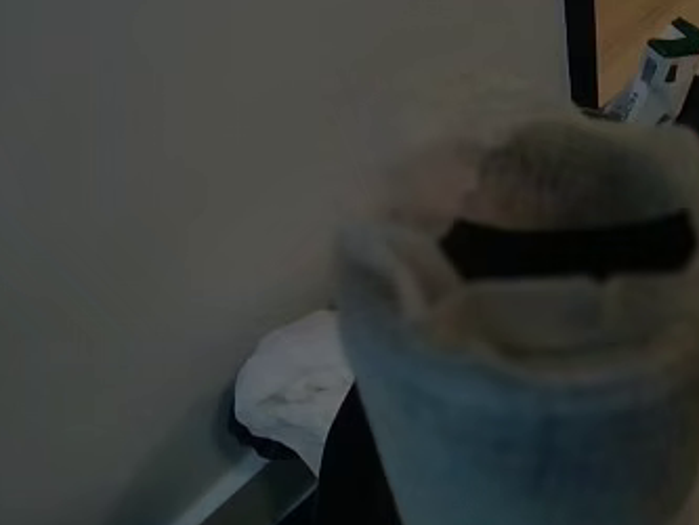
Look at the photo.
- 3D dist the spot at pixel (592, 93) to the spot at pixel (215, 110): 39.3 centimetres.
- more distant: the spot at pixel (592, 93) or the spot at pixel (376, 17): The spot at pixel (592, 93).
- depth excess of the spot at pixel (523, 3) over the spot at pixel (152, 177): 11.9 centimetres.
